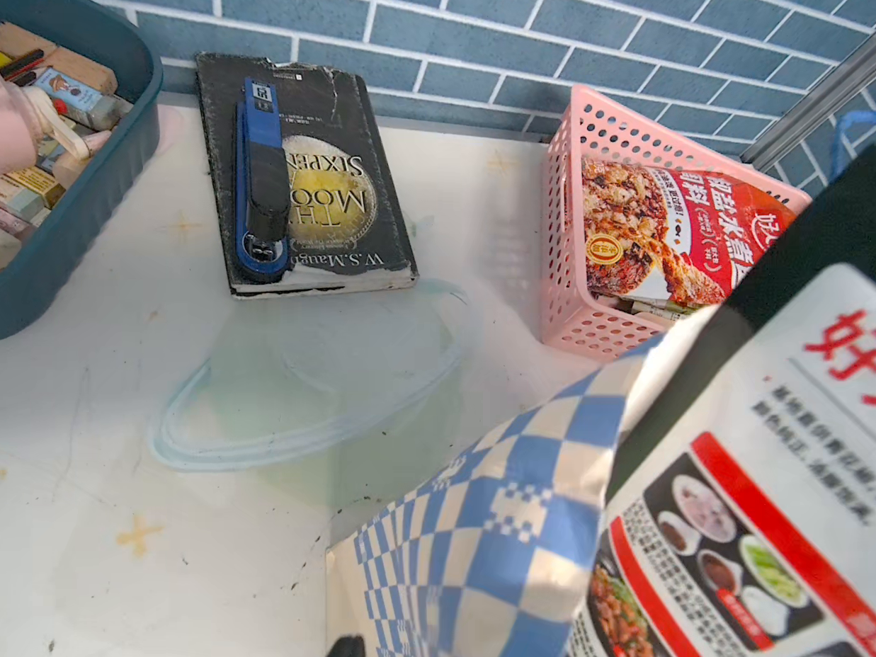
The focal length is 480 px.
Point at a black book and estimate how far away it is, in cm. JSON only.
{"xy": [349, 236], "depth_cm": 39.0}
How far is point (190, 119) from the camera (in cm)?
40.2
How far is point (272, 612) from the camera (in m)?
0.29
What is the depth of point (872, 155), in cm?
8.2
